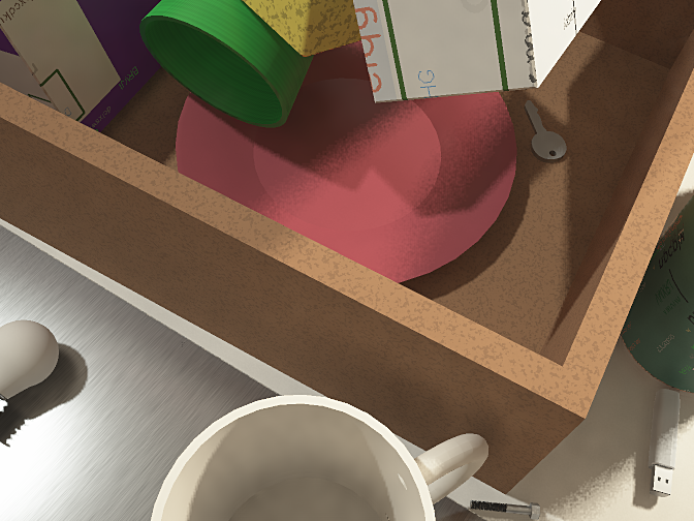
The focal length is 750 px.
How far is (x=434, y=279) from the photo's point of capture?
0.387 m

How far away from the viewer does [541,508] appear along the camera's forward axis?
337mm

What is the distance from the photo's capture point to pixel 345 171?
16.27 inches

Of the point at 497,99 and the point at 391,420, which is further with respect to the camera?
the point at 497,99

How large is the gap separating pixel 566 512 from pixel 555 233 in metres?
0.145

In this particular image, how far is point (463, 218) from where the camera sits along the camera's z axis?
15.33 inches

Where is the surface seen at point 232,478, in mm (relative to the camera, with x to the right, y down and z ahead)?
(-44, 84, 291)

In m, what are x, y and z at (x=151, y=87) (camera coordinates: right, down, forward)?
(-0.114, -0.101, 0.443)

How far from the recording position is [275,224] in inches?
10.41

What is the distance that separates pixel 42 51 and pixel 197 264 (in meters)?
0.149

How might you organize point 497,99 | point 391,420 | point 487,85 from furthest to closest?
point 497,99
point 391,420
point 487,85

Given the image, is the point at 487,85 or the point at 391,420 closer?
the point at 487,85

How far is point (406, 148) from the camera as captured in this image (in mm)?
422

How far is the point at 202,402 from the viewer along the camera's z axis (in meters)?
0.359

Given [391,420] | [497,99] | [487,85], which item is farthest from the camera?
[497,99]

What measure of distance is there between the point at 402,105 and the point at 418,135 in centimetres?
2.3

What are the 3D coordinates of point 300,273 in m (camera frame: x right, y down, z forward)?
(-0.016, 0.004, 0.257)

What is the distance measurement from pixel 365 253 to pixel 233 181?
8.2 centimetres

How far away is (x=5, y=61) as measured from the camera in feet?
1.217

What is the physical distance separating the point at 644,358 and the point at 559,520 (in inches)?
3.49

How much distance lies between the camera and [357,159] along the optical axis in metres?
0.417
